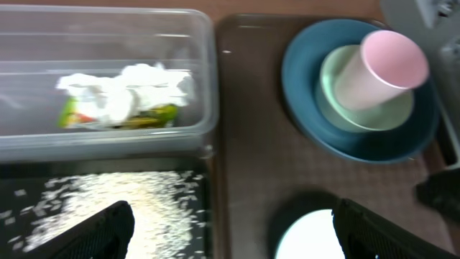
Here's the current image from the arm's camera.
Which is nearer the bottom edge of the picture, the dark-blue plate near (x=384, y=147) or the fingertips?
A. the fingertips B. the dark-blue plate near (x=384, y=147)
A. the fingertips
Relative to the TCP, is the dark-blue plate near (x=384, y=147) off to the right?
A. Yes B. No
A. Yes
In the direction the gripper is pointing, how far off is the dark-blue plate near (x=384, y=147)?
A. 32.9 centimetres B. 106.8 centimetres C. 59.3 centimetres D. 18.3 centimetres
D. 18.3 centimetres
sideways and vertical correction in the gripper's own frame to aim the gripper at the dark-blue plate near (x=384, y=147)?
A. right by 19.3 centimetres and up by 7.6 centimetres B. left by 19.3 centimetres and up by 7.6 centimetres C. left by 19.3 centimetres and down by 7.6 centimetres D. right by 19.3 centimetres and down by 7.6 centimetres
D. right by 19.3 centimetres and down by 7.6 centimetres
